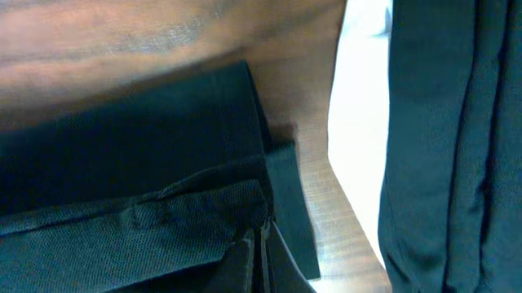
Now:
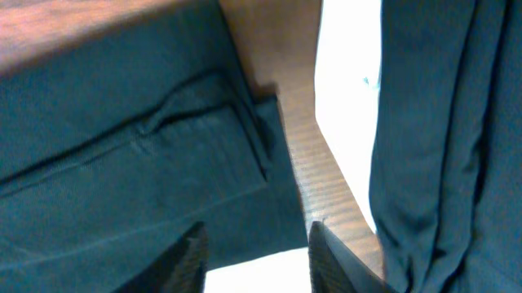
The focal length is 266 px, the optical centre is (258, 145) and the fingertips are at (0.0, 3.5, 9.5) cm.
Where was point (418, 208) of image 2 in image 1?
[426, 245]
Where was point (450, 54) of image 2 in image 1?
[452, 105]
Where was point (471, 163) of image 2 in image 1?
[475, 204]
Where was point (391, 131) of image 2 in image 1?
[398, 172]
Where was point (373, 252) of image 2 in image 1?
[382, 286]
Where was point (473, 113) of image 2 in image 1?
[476, 158]
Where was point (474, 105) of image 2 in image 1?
[476, 151]
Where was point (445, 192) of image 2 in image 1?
[452, 231]
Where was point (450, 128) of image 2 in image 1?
[454, 172]
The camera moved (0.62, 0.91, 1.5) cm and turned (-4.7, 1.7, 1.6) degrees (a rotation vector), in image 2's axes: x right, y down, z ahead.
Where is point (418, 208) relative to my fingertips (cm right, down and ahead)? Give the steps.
In image 1: (426, 245)
Lens distortion: small
Corrected for the turn = (426, 245) rotated by (4.7, -1.7, -1.6) degrees = (413, 215)
Disparity in y = 215 - 208 = 7 px, too small to triangulate
Depth by eye ≈ 17.2 cm
Right of the camera ≈ 10.5 cm
Down from the camera ≈ 4.2 cm
Offset = (right, down, depth) - fingertips = (10.5, 4.2, 17.2) - (0.0, 3.5, 9.5) = (10.5, 0.7, 7.7) cm
Between the fingers? no
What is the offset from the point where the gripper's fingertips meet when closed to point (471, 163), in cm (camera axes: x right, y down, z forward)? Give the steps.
In image 1: (475, 204)
Lens distortion: small, but the point shifts too little to triangulate reliably
Depth by eye ≈ 15.1 cm
Right of the camera = (x - centre x) × depth / focal length = (471 - 258) × 15.1 / 266 = 12.1 cm
Down from the camera = (y - centre y) × depth / focal length = (163 - 145) × 15.1 / 266 = 1.0 cm
Offset = (right, down, depth) - fingertips = (12.1, 1.0, 15.1) - (0.0, 3.5, 9.5) = (12.1, -2.5, 5.6) cm
Between the fingers? no
